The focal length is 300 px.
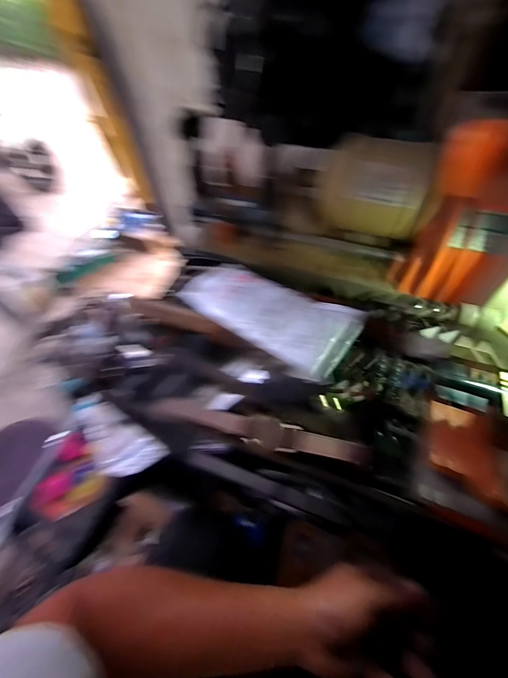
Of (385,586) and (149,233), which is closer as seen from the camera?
(385,586)

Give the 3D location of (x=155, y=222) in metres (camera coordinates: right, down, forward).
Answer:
(-0.566, -0.666, 1.691)

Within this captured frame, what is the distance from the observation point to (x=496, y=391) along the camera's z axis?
23.5cm

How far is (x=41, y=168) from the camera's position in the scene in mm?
1951

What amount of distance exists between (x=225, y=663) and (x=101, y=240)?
181.9 centimetres

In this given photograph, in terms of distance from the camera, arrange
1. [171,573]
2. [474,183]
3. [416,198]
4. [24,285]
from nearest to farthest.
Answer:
1. [474,183]
2. [171,573]
3. [416,198]
4. [24,285]

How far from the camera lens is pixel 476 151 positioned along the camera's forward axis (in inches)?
6.32

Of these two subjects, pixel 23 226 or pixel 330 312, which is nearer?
pixel 330 312

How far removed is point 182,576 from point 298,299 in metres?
0.305

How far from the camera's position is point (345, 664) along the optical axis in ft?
0.854

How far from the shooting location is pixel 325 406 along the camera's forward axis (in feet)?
1.029

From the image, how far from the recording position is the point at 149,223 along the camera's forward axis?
1.681 meters

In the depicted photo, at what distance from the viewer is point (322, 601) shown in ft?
0.889

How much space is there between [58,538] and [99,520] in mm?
327

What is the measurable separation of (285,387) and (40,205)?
261.2cm

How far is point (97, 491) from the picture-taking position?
56.1 centimetres

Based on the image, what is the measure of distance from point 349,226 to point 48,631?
0.488m

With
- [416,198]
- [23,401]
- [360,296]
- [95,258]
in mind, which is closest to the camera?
[416,198]

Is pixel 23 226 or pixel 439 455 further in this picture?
pixel 23 226

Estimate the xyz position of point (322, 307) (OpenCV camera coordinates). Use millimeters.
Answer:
(76, -36, 332)

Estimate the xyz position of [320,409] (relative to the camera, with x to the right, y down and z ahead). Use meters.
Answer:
(0.070, 0.075, 0.312)

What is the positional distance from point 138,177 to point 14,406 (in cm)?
108.2

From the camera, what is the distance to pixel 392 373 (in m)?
0.318
